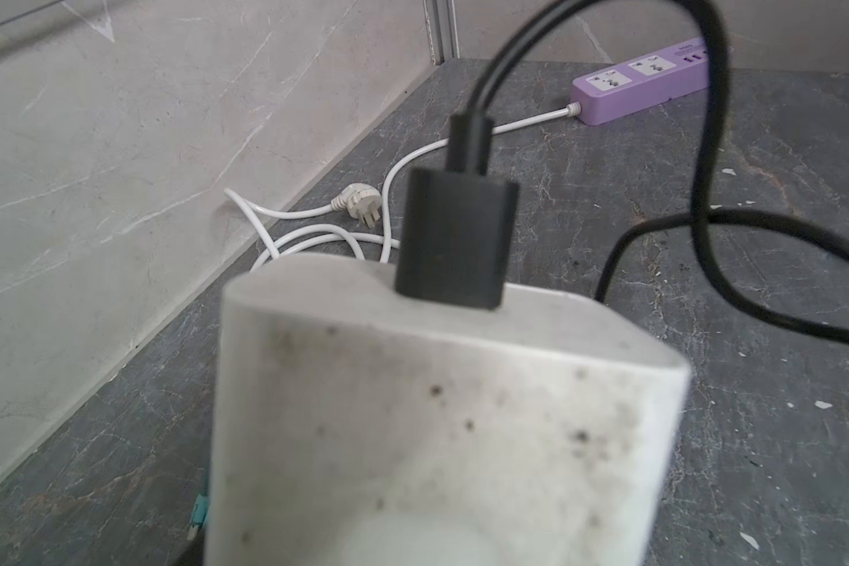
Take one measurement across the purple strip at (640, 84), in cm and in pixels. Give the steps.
Actual span: about 5.4 cm
Endpoints: (632, 59), (648, 107)
Span in the image = sqrt((648 - 632)^2 + (107 - 59)^2) = 51 px
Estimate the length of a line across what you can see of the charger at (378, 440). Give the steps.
Actual span: about 5.3 cm
Endpoints: (212, 430), (669, 460)
Span in the image = sqrt((669 - 212)^2 + (460 - 430)^2) = 458 px
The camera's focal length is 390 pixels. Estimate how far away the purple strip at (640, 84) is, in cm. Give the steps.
Depth = focal length * actual span / span in the image = 390 * 5.4 / 51 = 41.3 cm
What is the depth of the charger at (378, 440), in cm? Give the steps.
Depth = focal length * actual span / span in the image = 390 * 5.3 / 458 = 4.5 cm
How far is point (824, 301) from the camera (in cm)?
24.3
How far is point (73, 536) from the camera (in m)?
0.247
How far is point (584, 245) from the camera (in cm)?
31.3
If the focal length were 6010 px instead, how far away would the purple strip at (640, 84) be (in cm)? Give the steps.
Depth = focal length * actual span / span in the image = 6010 * 5.4 / 51 = 636.4 cm
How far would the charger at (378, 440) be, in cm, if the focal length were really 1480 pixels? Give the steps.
Depth = focal length * actual span / span in the image = 1480 * 5.3 / 458 = 17.1 cm
